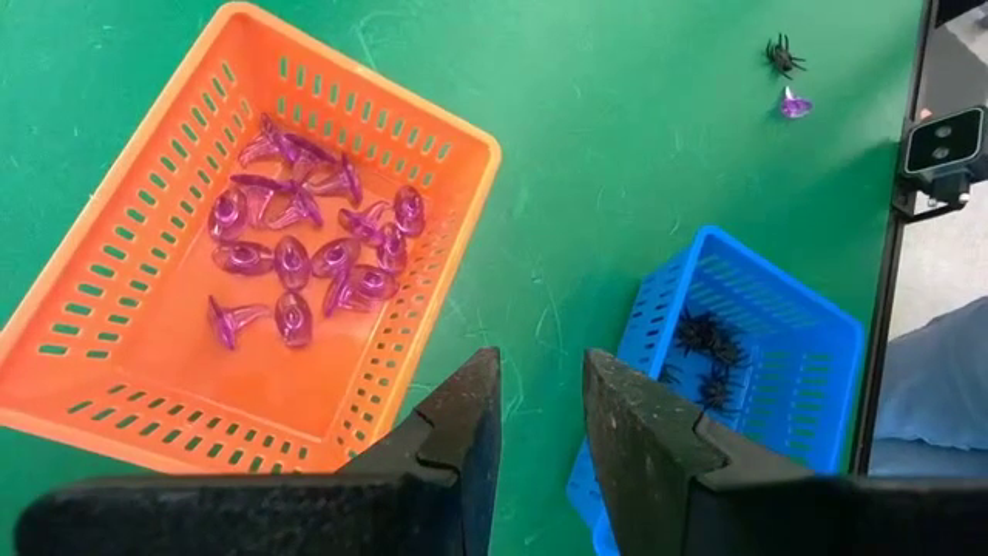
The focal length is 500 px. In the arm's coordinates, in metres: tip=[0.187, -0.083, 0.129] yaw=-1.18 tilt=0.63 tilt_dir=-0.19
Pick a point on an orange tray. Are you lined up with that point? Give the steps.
Orange tray: pixel (125, 385)
Where the gripper would land if lowered straight down: (414, 368)
Gap right in the picture ≈ -0.113 m
Gap up in the picture ≈ -0.006 m
Picture right, in the arm's axes = (cos(yaw), sin(yaw)) = (cos(-1.18), sin(-1.18)) = (0.381, -0.925)
Picture up, in the arm's axes = (-sin(yaw), cos(yaw)) = (0.925, 0.381)
Move = gap right × picture right + gap up × picture up = -0.113 × (0.381, -0.925) + (-0.006) × (0.925, 0.381) = (-0.049, 0.102) m
Target = tip + move = (0.187, -0.083) + (-0.049, 0.102) = (0.138, 0.019) m
Length of the move = √((-0.049)² + 0.102²) = 0.113 m
Lined up (within 0.02 m)? 0.113 ≥ 0.02, so no
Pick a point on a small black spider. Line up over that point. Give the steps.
Small black spider: pixel (783, 61)
Where the gripper would land if lowered straight down: (414, 368)
Gap right in the picture ≈ 0.252 m
Gap up in the picture ≈ 0.210 m
Picture right, in the arm's axes = (cos(yaw), sin(yaw)) = (cos(-1.18), sin(-1.18)) = (0.381, -0.925)
Picture up, in the arm's axes = (-sin(yaw), cos(yaw)) = (0.925, 0.381)
Move = gap right × picture right + gap up × picture up = 0.252 × (0.381, -0.925) + 0.210 × (0.925, 0.381) = (0.290, -0.153) m
Target = tip + move = (0.187, -0.083) + (0.290, -0.153) = (0.477, -0.236) m
Length of the move = √(0.290² + (-0.153)²) = 0.328 m
Already lined up (within 0.02 m)? 0.328 ≥ 0.02, so no
